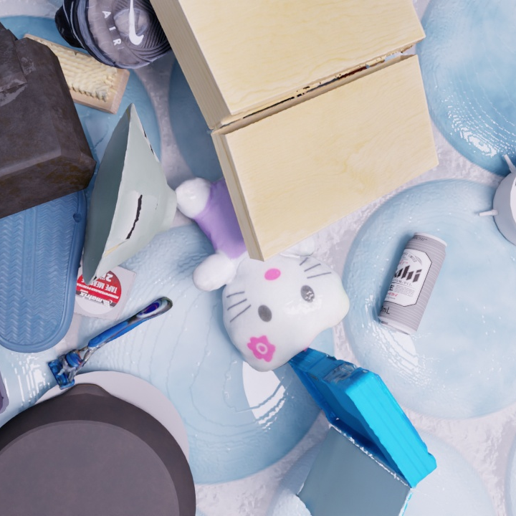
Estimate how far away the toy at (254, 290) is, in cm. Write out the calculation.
Opposite edges: (184, 181), (308, 346)
Actual size ~ 21.2 cm
Apparent size = sqrt((308 - 184)**2 + (346 - 181)**2) = 206 px
Focal length ~ 660 px
Distance from the camera = focal length * actual size / apparent size = 660 * 21.2 / 206 = 67.9 cm
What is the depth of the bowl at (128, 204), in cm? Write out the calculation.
Opposite edges: (131, 103), (102, 276)
Actual size ~ 16.7 cm
Apparent size = sqrt((131 - 102)**2 + (276 - 103)**2) = 175 px
Distance from the camera = focal length * actual size / apparent size = 660 * 16.7 / 175 = 63.0 cm
